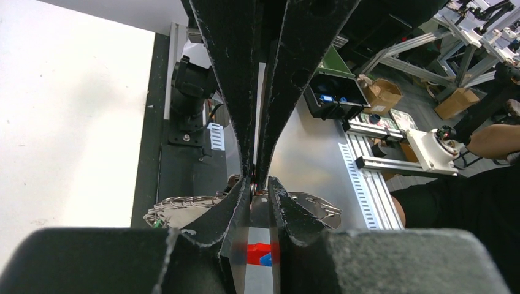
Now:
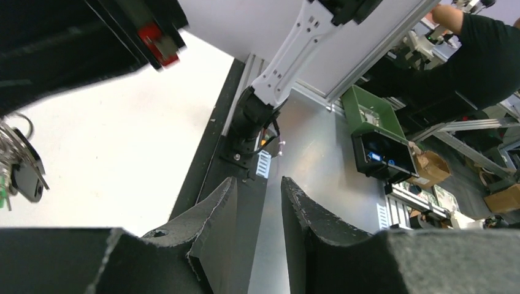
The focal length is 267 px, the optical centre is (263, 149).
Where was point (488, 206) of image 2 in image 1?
[439, 115]
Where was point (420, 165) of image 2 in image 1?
[374, 95]
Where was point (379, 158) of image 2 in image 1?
[331, 99]
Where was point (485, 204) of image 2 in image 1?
[436, 114]
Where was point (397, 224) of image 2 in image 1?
[361, 157]
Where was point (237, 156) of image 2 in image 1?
[186, 137]
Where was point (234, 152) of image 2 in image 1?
[182, 134]
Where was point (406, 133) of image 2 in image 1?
[353, 67]
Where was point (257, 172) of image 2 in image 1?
[213, 147]
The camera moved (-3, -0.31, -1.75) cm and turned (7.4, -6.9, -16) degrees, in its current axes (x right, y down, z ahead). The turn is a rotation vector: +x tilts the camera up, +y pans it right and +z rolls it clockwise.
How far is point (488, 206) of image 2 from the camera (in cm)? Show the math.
Match in image 1: (439, 115)
Lens distortion: small
Corrected for the turn = (439, 115) rotated by (-7.4, 6.9, 16) degrees = (488, 207)
Parallax in y = 207 − 206 = 1 px, too small to triangulate
Depth ≈ 305.8 cm
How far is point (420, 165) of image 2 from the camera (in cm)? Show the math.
Match in image 1: (374, 95)
Lens distortion: small
Corrected for the turn = (374, 95) rotated by (-7.4, 6.9, 16) degrees = (419, 166)
Parallax in x = 419 − 420 = -1 px, too small to triangulate
Depth ≈ 225.6 cm
